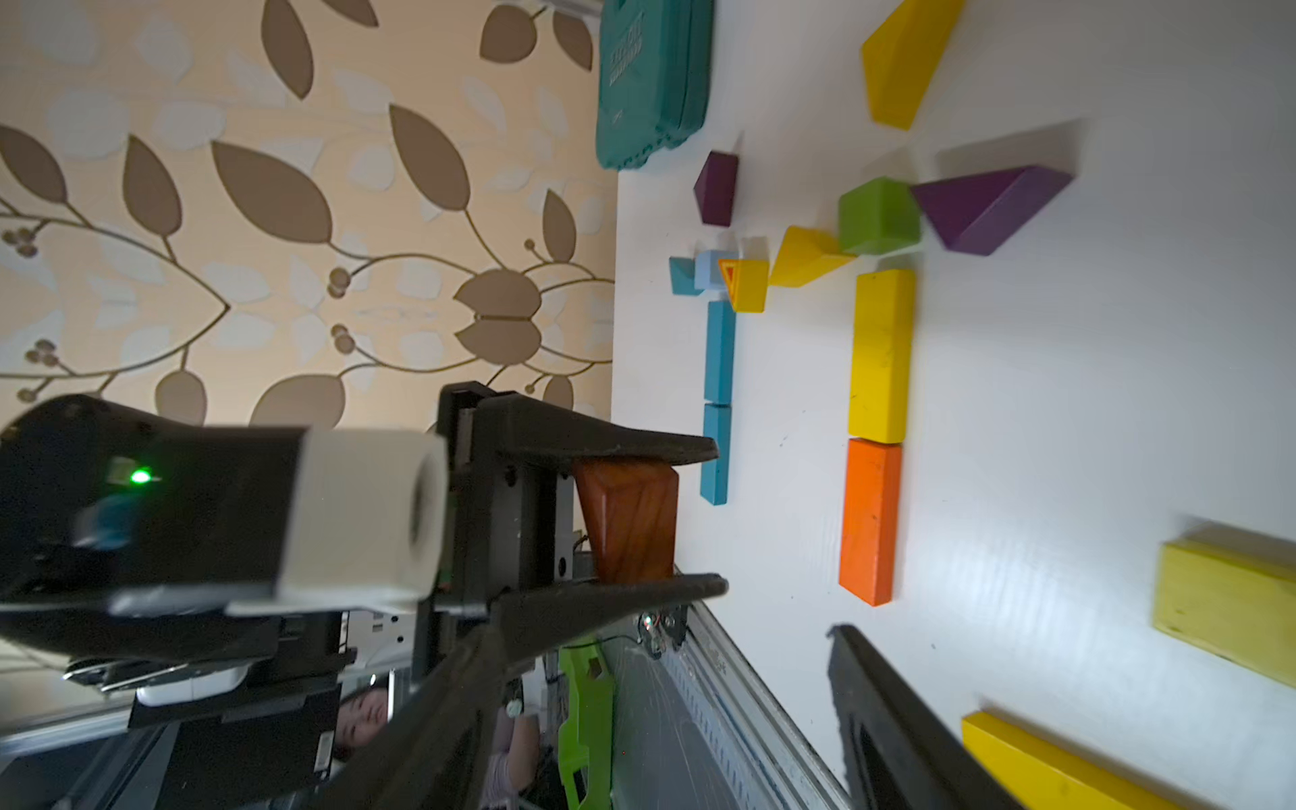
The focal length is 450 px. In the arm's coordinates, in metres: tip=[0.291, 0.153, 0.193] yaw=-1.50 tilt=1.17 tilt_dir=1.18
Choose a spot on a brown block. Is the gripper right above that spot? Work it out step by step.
Brown block: pixel (628, 491)
Spot straight below the gripper: (1109, 529)
Error right in the image ≈ -0.068 m
Error up in the image ≈ 0.017 m
Image right, in the arm's axes = (cos(yaw), sin(yaw)) = (cos(-1.50), sin(-1.50)) = (0.071, -0.997)
Image up, in the arm's axes = (-sin(yaw), cos(yaw)) = (0.997, 0.071)
Move = error right × image right + error up × image up = -0.068 × (0.071, -0.997) + 0.017 × (0.997, 0.071) = (0.012, 0.069) m
Target = tip + move = (0.291, 0.153) + (0.012, 0.069) = (0.303, 0.222) m
Length of the move = √(0.012² + 0.069²) = 0.070 m
Lined up (within 0.02 m)? 0.070 ≥ 0.02, so no
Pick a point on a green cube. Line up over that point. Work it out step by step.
Green cube: pixel (879, 226)
Spot straight below the gripper: (1109, 529)
Error right in the image ≈ -0.085 m
Error up in the image ≈ 0.128 m
Image right, in the arm's axes = (cos(yaw), sin(yaw)) = (cos(-1.50), sin(-1.50)) = (0.071, -0.997)
Image up, in the arm's axes = (-sin(yaw), cos(yaw)) = (0.997, 0.071)
Move = error right × image right + error up × image up = -0.085 × (0.071, -0.997) + 0.128 × (0.997, 0.071) = (0.122, 0.094) m
Target = tip + move = (0.291, 0.153) + (0.122, 0.094) = (0.413, 0.247) m
Length of the move = √(0.122² + 0.094²) = 0.154 m
Lined up before moving (within 0.02 m)? 0.154 ≥ 0.02, so no
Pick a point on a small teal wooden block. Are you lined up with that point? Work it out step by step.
Small teal wooden block: pixel (717, 417)
Spot straight below the gripper: (1109, 529)
Error right in the image ≈ -0.267 m
Error up in the image ≈ 0.020 m
Image right, in the arm's axes = (cos(yaw), sin(yaw)) = (cos(-1.50), sin(-1.50)) = (0.071, -0.997)
Image up, in the arm's axes = (-sin(yaw), cos(yaw)) = (0.997, 0.071)
Move = error right × image right + error up × image up = -0.267 × (0.071, -0.997) + 0.020 × (0.997, 0.071) = (0.001, 0.268) m
Target = tip + move = (0.291, 0.153) + (0.001, 0.268) = (0.292, 0.421) m
Length of the move = √(0.001² + 0.268²) = 0.268 m
Lined up (within 0.02 m)? 0.268 ≥ 0.02, so no
